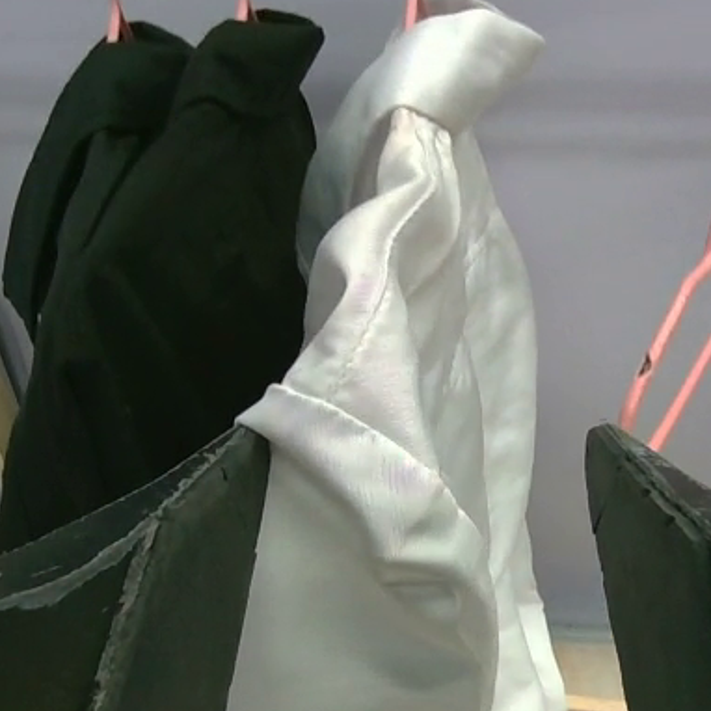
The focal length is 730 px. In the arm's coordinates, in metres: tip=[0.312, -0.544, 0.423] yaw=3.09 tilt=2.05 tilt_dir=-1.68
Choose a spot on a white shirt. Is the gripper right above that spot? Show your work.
White shirt: at (399, 669)
Going straight down, the gripper lands at: (427, 442)
Gap right in the picture ~ -0.011 m
Gap up in the picture ~ -0.015 m
Picture right, in the arm's axes = (cos(yaw), sin(yaw)) = (cos(3.09), sin(3.09)) = (-0.999, 0.052)
Picture up, in the arm's axes = (-sin(yaw), cos(yaw)) = (-0.052, -0.999)
Move = gap right * picture right + gap up * picture up = -0.011 * (-0.999, 0.052) + (-0.015) * (-0.052, -0.999) = (0.012, 0.014) m
Goal = tip + move = (0.312, -0.544) + (0.012, 0.014) = (0.324, -0.530) m
Distance to move = sqrt(0.012**2 + 0.014**2) = 0.018 m
Lined up (within 0.02 m)? 0.018 < 0.02, so yes
